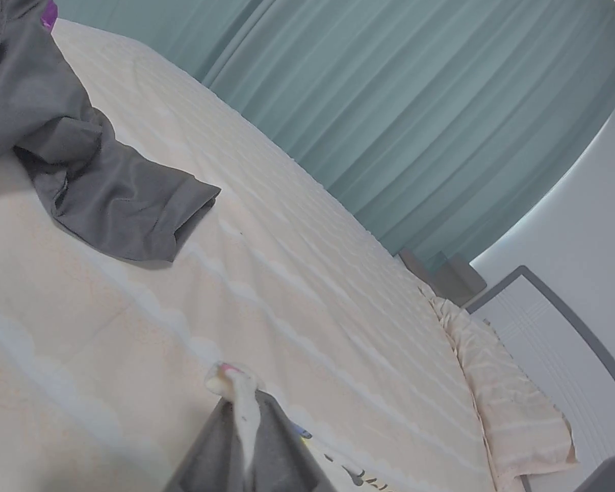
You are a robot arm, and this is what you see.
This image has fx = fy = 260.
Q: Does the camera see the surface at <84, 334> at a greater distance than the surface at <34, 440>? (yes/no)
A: yes
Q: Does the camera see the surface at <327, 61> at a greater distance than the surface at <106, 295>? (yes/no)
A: yes
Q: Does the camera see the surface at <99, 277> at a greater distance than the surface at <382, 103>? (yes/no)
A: no
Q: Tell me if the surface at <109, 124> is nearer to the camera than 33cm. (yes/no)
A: yes
